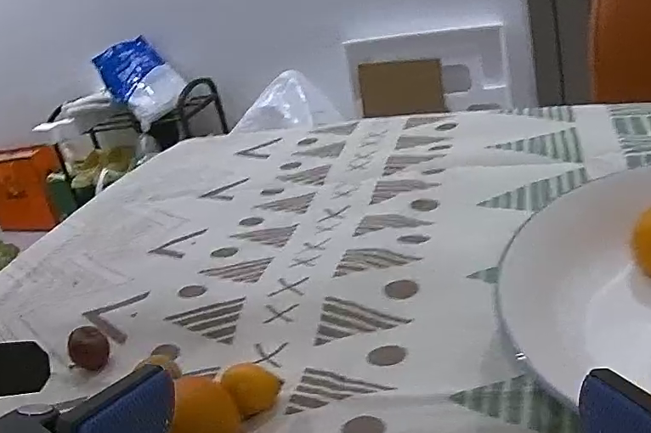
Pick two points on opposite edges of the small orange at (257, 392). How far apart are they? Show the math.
Actual size ≈ 2.4 cm
Edge pixels: (239, 364), (269, 410)
Size in pixels = √((269 - 239)² + (410 - 364)²) = 55 px
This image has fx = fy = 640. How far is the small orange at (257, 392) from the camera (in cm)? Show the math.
Distance = focal length · actual size / size in pixels = 640 · 2.4 / 55 = 27.9 cm
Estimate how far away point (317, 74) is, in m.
1.87
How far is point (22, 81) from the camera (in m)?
2.19
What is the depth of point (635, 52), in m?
0.64
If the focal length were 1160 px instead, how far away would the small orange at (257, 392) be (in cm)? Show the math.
Distance = focal length · actual size / size in pixels = 1160 · 2.4 / 55 = 50.6 cm
